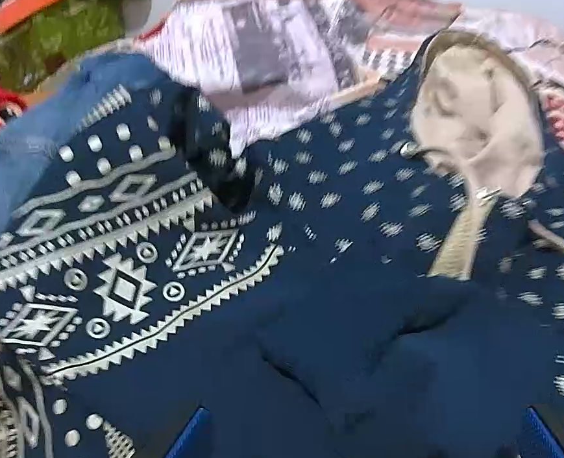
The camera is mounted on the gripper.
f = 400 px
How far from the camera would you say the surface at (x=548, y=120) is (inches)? About 11.7 in.
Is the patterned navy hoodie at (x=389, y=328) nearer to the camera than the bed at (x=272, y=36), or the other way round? The patterned navy hoodie.
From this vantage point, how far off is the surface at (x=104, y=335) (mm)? About 187 mm.
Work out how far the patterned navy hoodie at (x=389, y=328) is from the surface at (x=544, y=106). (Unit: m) About 0.317 m.
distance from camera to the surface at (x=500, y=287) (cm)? About 19.5 cm.
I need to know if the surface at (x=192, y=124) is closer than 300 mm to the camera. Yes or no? Yes.
